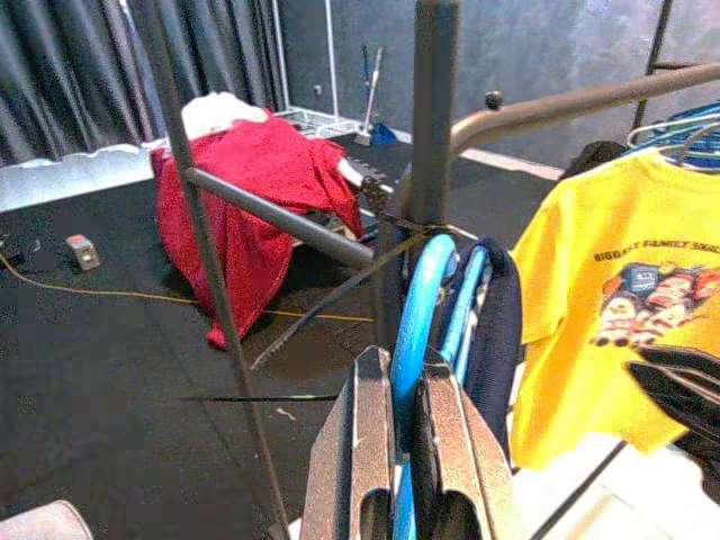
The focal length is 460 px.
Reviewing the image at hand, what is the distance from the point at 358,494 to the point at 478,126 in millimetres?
230

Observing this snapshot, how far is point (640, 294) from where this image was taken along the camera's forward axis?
611mm

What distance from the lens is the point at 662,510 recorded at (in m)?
1.01

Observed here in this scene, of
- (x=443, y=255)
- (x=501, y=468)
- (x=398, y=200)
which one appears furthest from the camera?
(x=398, y=200)

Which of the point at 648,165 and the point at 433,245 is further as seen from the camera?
the point at 648,165

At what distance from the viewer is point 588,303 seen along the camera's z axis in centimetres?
64.8

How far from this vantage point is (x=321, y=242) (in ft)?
1.06

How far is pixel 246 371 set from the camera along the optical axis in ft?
2.05

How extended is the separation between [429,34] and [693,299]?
1.873 feet

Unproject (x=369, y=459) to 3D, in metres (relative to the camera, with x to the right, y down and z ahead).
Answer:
(0.001, 0.031, 0.073)

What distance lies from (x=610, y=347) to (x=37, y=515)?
35.34 inches

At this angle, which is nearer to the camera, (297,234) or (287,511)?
(297,234)

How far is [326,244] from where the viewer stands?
0.32 m

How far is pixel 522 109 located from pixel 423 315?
0.22m

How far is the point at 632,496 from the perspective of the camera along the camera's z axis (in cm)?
103.0

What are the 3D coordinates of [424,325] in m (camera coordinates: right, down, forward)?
(0.012, 0.011, 0.091)

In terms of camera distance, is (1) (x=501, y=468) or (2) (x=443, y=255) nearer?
(1) (x=501, y=468)

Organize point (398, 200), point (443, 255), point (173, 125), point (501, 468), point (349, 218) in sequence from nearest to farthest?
point (501, 468)
point (443, 255)
point (398, 200)
point (173, 125)
point (349, 218)

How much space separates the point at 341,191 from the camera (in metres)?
1.44

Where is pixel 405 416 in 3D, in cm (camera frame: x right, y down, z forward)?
(0.8, 2.9, 8.9)

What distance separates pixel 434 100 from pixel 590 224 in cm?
48.7

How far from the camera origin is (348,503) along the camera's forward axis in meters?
0.07

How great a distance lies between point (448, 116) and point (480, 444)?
0.17 m
